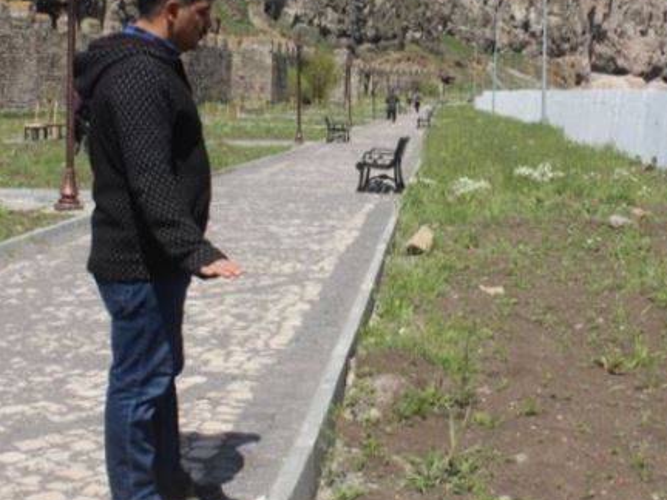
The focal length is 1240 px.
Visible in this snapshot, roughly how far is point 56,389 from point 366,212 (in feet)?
32.7

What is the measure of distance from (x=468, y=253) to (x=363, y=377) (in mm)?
4525

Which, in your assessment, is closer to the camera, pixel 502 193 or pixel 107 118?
pixel 107 118

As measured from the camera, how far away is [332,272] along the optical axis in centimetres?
1135

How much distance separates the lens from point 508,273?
1011 centimetres

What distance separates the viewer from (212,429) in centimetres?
625

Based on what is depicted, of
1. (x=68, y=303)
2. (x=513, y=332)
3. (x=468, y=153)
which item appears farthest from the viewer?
(x=468, y=153)

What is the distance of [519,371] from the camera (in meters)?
6.95

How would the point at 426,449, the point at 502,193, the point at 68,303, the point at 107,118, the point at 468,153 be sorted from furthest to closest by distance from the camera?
the point at 468,153 → the point at 502,193 → the point at 68,303 → the point at 426,449 → the point at 107,118

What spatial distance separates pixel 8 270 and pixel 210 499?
663 cm

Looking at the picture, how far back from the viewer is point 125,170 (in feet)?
14.7

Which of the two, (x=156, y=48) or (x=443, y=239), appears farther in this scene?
(x=443, y=239)

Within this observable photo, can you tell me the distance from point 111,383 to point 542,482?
1.90 metres

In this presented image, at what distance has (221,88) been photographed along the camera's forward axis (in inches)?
2543

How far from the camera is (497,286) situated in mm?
9587

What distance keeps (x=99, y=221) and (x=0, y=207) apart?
11.7 metres

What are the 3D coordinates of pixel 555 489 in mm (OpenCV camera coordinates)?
(932, 1010, 5193)

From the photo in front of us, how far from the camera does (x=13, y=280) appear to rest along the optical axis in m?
10.8

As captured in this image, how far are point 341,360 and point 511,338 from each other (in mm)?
1374

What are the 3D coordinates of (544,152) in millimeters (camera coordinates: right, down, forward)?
(4393, -2043, 25587)

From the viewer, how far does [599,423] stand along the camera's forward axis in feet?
19.7

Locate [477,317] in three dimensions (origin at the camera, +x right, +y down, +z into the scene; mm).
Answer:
(980, 456, 8383)

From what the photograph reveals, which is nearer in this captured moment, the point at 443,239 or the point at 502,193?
the point at 443,239
